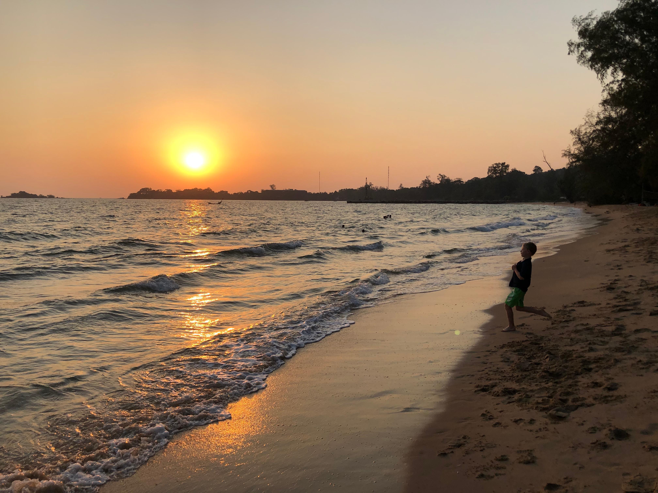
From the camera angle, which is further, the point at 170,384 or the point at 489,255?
the point at 489,255

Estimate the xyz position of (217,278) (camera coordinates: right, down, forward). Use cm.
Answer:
(-387, 109, 1545)

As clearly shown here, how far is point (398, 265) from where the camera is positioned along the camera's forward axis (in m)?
18.2

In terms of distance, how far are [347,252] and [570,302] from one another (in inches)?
603

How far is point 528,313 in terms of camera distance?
8570mm

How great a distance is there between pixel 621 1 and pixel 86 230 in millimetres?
39844

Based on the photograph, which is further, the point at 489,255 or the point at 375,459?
the point at 489,255

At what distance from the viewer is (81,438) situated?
4527mm

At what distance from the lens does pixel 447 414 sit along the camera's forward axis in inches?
183

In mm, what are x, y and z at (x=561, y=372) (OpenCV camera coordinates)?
(2691, 1453, 5156)

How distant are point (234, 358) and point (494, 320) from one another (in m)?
4.96

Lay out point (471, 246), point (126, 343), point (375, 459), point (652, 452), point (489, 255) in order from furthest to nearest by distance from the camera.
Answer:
1. point (471, 246)
2. point (489, 255)
3. point (126, 343)
4. point (375, 459)
5. point (652, 452)

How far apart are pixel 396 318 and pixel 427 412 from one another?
4581mm

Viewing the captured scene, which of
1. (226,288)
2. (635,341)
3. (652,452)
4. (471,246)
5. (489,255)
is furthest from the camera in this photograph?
(471,246)

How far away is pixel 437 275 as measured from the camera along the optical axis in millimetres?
15336

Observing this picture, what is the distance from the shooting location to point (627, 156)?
140ft

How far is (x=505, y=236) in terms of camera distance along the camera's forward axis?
3134 centimetres

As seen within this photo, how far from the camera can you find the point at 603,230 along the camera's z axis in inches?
1073

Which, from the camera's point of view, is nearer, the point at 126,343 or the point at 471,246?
the point at 126,343

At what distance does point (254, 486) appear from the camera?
3.60 meters

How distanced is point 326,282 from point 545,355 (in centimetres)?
883

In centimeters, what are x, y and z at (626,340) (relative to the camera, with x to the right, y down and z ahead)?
(386, 122, 579)

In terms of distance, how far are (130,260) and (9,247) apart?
9.21m
